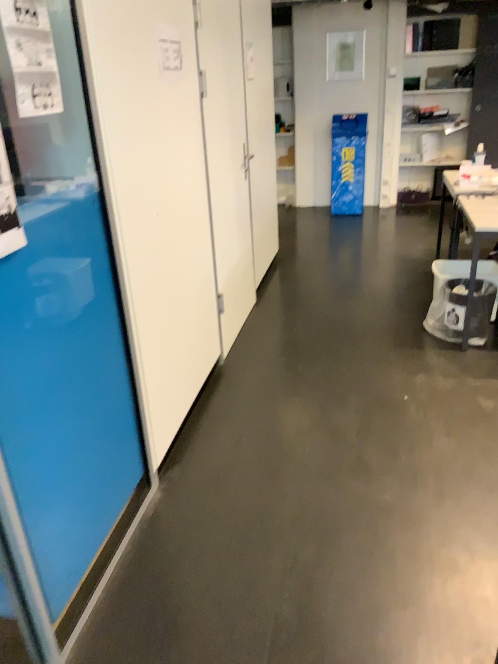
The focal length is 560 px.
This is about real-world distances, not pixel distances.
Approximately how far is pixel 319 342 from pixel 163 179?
156cm

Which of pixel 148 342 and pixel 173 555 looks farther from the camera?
pixel 148 342

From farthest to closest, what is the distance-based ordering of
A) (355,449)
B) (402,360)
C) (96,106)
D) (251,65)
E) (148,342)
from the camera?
1. (251,65)
2. (402,360)
3. (355,449)
4. (148,342)
5. (96,106)

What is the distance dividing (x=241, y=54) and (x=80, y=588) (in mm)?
3079

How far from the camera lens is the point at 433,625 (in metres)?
1.64

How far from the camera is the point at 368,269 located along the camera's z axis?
15.1ft

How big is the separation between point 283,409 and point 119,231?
50.8 inches

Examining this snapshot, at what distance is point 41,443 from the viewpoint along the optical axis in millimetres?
1509

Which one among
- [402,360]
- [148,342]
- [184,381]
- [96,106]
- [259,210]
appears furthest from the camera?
[259,210]

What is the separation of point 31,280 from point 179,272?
107 cm

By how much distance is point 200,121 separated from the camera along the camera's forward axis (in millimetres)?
2719

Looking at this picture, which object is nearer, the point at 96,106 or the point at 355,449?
the point at 96,106

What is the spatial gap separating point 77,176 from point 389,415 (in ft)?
5.75

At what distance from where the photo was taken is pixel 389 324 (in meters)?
3.59

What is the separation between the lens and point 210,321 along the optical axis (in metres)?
3.05

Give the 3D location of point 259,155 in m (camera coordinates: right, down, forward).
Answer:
(0.08, -1.24, 4.09)

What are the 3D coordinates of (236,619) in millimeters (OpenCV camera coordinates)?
(-36, 896, 1687)

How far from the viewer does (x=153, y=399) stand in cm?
218

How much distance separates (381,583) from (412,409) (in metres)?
1.06

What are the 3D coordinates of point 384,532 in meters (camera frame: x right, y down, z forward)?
(0.49, 0.74, 1.98)

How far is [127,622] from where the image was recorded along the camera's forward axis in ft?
5.56

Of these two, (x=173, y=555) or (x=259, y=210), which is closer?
(x=173, y=555)

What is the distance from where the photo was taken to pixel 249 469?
2338mm
